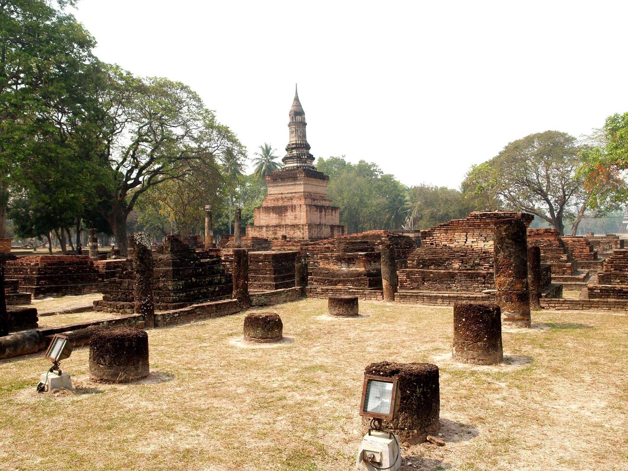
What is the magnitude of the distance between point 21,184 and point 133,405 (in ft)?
64.9

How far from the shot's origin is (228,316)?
1170 centimetres

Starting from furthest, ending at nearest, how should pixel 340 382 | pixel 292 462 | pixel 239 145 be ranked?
pixel 239 145 → pixel 340 382 → pixel 292 462

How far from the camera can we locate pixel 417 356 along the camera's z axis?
7027 millimetres

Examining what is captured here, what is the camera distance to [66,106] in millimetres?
24984

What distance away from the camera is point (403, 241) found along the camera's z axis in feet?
69.1

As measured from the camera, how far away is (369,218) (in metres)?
62.5

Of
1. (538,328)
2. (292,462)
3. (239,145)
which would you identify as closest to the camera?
(292,462)

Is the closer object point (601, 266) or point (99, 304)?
point (99, 304)

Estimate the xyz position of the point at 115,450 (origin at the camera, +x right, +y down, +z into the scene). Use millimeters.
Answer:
(-1641, 1774, 3949)

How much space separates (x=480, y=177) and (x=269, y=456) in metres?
40.4

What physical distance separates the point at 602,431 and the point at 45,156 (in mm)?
24367

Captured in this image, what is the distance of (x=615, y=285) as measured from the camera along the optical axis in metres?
11.6

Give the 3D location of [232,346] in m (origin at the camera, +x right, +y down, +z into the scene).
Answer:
(-1.37, 1.87, 8.06)

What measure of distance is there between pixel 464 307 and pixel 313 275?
10412mm

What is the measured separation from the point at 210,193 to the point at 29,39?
13.5 metres

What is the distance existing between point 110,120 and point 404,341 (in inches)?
1004

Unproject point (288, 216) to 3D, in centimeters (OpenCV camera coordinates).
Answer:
(-175, -132, 3228)

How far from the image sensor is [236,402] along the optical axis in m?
5.16

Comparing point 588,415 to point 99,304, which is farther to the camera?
point 99,304

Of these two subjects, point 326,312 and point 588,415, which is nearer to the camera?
point 588,415

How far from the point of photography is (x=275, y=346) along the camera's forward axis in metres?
8.01

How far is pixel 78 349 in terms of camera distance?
7.79 m
